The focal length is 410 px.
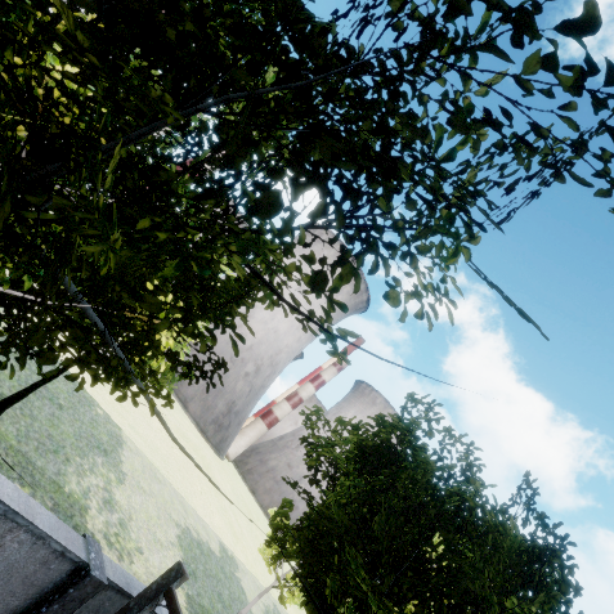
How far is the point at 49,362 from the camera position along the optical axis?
3452mm

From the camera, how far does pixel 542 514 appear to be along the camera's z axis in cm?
874

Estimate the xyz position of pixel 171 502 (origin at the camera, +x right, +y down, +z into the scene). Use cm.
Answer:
(-732, 1047, 2260)

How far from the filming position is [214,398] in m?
72.0

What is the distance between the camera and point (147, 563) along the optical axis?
14256mm

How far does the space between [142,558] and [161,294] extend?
1362cm

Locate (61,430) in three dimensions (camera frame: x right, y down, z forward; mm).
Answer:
(-8440, 4187, 14222)

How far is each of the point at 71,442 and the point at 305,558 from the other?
353 inches

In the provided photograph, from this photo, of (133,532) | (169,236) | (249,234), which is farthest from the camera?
(133,532)

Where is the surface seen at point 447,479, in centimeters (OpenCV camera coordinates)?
(386, 473, 1164)

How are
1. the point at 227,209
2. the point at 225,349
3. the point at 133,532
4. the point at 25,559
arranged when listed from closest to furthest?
1. the point at 25,559
2. the point at 227,209
3. the point at 133,532
4. the point at 225,349

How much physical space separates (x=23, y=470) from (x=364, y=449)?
28.3 ft

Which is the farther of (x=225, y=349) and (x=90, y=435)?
(x=225, y=349)

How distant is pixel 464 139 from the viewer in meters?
4.55

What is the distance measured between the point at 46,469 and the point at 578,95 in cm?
1402

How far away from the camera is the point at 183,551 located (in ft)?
62.5

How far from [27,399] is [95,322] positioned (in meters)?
12.4

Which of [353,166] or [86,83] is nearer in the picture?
[353,166]

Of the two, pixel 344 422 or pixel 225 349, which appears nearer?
pixel 344 422

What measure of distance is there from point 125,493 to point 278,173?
56.6ft

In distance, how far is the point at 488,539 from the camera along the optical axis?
39.1 feet

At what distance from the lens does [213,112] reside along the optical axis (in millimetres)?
2929

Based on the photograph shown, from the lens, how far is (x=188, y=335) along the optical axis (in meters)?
4.20
